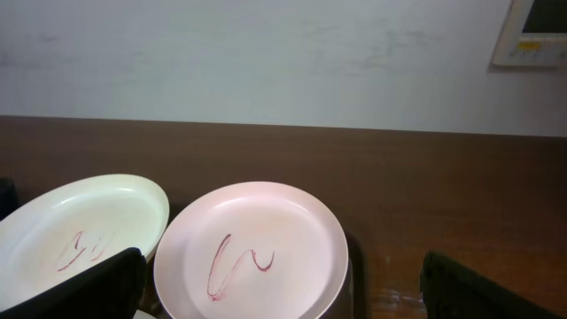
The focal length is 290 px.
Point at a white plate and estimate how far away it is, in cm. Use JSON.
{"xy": [252, 252], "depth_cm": 29.2}
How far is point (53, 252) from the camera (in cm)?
29.9
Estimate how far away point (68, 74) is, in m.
0.58
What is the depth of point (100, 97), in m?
0.59
